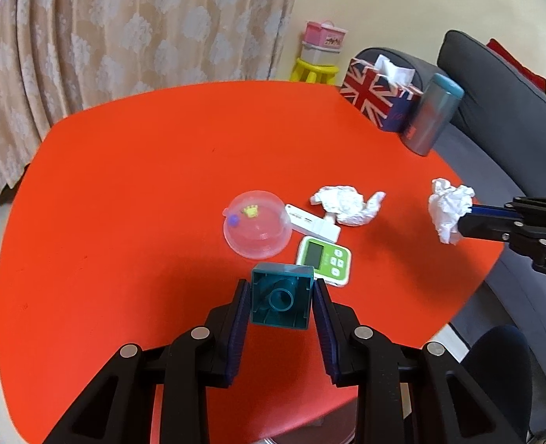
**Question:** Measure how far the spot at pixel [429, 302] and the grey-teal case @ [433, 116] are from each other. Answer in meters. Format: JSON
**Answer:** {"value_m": 0.316}

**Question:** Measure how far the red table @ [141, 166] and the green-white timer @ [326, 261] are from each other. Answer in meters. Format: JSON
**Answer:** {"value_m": 0.231}

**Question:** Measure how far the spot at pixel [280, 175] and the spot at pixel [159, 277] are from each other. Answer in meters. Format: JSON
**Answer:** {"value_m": 0.171}

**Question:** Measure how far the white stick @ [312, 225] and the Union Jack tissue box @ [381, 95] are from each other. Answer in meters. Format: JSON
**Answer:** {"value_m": 0.328}

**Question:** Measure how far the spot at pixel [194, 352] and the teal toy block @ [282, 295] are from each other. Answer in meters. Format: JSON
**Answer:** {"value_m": 0.060}

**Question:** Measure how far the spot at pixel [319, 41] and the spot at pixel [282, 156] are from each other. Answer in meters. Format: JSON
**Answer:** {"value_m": 1.299}

